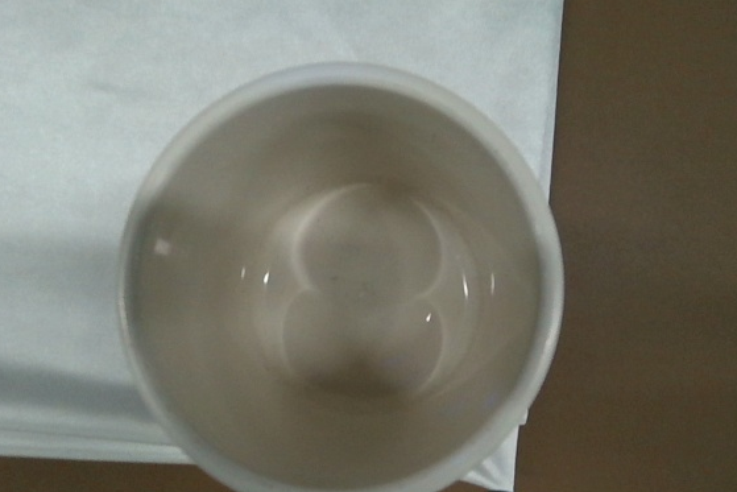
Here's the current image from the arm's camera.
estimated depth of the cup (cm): 19.3
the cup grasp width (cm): 9.7
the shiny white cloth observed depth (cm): 28.6
